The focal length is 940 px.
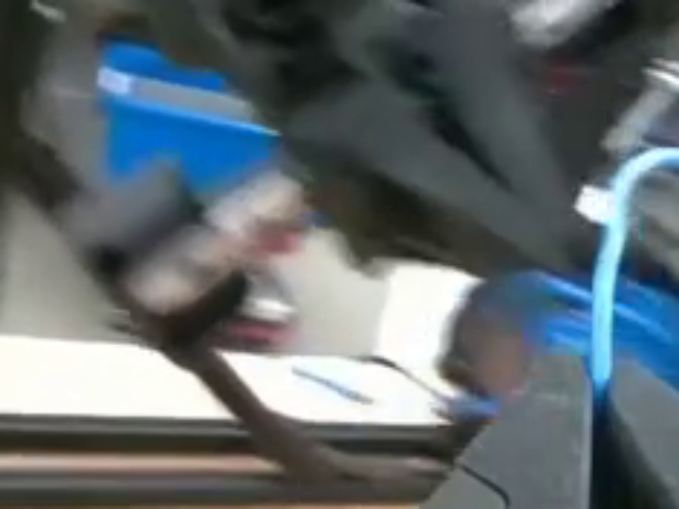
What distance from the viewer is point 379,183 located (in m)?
0.23

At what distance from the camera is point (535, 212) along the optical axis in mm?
205

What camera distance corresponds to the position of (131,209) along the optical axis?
24.5 cm

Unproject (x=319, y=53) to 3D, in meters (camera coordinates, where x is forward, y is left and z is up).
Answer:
(0.241, 0.004, 0.051)

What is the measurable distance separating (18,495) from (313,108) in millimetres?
432

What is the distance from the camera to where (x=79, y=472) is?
61.1 cm

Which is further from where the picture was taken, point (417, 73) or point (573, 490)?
point (417, 73)

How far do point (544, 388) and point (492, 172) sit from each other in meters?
0.13

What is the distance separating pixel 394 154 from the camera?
221 mm

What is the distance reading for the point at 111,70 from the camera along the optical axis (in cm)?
208.0

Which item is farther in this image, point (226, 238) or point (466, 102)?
point (226, 238)

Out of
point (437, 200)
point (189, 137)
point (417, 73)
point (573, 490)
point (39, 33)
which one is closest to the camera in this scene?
point (573, 490)

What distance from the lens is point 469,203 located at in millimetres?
211

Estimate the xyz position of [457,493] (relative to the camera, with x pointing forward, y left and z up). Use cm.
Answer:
(7.1, -0.9, -1.8)

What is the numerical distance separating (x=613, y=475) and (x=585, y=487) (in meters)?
0.01

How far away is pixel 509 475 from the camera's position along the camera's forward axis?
0.07 metres

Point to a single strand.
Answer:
(613, 290)

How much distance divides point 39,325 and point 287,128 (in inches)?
78.64
